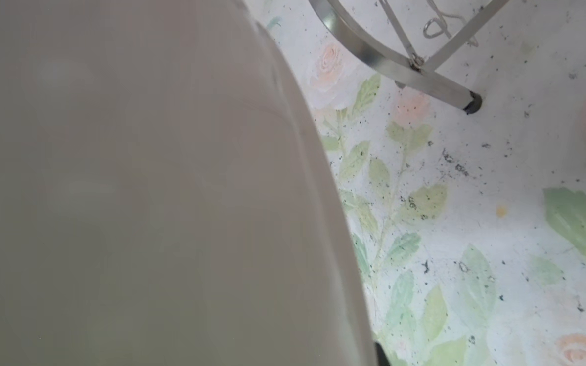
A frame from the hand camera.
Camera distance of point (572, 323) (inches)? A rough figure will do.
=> Close to 8 in.
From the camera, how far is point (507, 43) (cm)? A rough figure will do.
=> Looks like 24 cm.
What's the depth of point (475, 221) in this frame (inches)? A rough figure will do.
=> Somewhere near 10 in.
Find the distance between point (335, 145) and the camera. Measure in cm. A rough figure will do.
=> Close to 40 cm.
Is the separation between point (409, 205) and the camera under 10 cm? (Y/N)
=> N.
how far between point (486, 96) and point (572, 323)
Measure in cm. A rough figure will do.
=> Roughly 16 cm.
